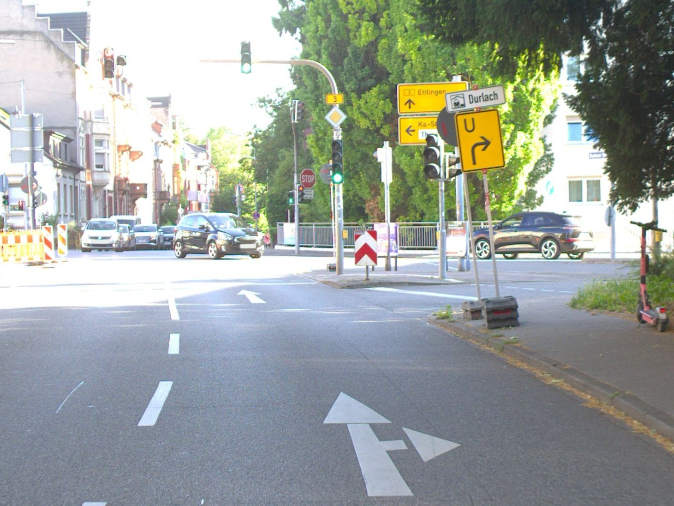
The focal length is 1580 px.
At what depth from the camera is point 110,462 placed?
915 cm

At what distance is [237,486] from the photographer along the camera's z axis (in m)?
8.31

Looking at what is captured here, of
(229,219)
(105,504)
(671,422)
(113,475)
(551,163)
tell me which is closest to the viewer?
(105,504)

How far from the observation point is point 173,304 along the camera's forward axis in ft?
75.6

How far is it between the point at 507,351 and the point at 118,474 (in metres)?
7.69

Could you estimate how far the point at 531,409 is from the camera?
37.7 ft

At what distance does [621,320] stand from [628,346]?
2678 mm

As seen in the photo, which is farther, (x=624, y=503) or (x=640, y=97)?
(x=640, y=97)

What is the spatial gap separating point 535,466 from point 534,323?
8.90 metres

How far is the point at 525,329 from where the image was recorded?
17.2m

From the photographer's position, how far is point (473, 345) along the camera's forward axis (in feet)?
53.9

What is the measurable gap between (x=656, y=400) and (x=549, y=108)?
53600 millimetres

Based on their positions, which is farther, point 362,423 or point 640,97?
point 640,97

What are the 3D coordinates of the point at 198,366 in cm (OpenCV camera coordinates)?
(-126, 103, 1443)

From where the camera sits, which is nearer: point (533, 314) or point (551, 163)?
point (533, 314)

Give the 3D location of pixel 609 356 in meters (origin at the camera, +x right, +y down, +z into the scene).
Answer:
(2.46, 0.92, 14.22)

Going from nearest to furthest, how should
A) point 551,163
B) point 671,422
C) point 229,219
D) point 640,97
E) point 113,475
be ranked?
point 113,475 < point 671,422 < point 640,97 < point 229,219 < point 551,163

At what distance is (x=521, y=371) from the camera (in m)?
13.9

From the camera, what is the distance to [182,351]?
15938 mm

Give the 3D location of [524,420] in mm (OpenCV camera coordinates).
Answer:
(1293, 1146, 10896)

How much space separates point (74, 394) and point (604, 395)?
4.10 metres

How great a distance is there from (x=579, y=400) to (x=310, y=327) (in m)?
7.55

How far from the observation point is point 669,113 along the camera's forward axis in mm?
19678
